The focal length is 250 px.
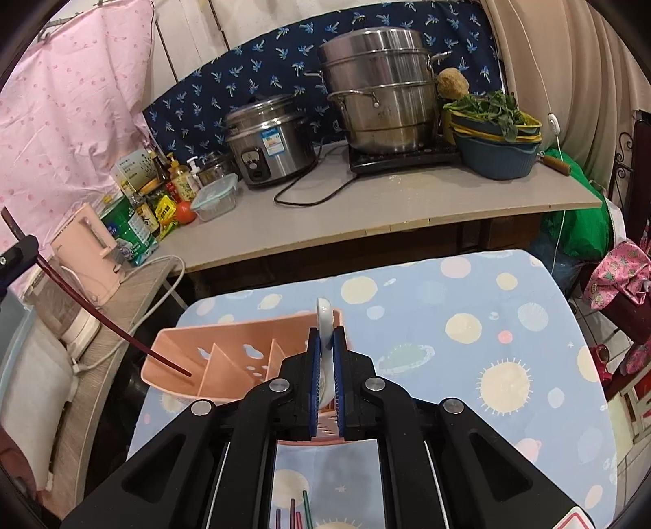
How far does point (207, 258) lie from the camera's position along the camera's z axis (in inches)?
20.33

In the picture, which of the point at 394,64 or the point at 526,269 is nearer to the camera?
the point at 526,269

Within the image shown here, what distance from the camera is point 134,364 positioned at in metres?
0.466

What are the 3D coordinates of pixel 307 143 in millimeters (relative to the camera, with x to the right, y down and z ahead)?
(-59, -394, 690)

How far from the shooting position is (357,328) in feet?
1.063

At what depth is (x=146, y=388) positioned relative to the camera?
1.527 feet

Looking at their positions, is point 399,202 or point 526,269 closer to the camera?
point 526,269

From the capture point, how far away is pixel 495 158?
1.328 ft

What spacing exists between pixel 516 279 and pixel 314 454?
1.153ft

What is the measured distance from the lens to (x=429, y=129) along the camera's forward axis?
51.5 cm

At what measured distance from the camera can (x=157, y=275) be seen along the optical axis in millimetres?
481

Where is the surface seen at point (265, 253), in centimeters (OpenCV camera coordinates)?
(-12.0, -3.9, 47.8)

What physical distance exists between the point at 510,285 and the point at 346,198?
37.1 cm

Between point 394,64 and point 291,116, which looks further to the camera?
point 291,116

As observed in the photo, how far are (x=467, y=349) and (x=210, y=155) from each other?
1.000 meters

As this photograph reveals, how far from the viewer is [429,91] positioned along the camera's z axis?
443mm

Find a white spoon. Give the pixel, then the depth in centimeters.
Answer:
[324, 321], 11.4 centimeters

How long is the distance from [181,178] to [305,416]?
97.8 centimetres
